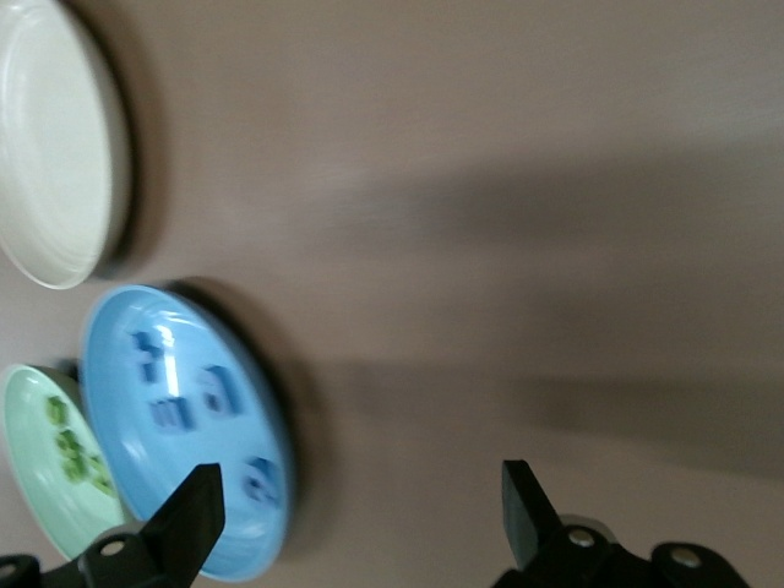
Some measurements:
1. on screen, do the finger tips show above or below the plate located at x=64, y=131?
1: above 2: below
2
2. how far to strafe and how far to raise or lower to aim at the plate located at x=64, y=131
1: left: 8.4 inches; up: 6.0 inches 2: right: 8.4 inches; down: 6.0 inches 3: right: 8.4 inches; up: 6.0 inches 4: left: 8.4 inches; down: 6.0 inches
1
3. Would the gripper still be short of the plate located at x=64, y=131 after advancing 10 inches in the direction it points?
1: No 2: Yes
1
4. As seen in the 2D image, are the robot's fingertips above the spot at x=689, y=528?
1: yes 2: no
1
